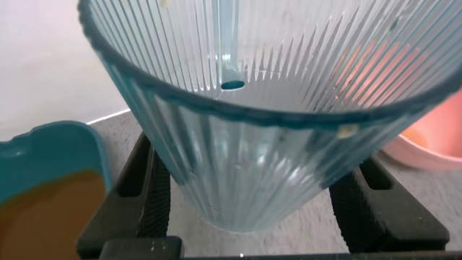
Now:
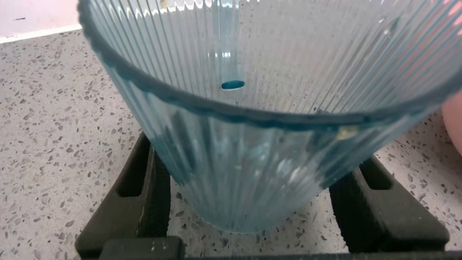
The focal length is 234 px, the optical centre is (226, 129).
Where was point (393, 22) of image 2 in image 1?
moved
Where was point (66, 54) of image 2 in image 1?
hidden
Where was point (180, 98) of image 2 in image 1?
on the gripper
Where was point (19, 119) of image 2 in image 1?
hidden
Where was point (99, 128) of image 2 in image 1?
hidden
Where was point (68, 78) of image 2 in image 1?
hidden
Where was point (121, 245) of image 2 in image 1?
on the gripper
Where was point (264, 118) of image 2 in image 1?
on the gripper
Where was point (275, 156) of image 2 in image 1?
on the gripper
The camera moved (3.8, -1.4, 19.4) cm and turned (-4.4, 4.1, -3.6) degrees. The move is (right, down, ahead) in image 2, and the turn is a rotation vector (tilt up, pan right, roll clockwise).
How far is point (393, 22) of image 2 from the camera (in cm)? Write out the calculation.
Same point in image 1: it moved, so can't triangulate
Depth: about 8.5 cm
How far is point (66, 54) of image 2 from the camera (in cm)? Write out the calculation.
Same point in image 1: hidden, so can't triangulate
Depth: about 18.9 cm
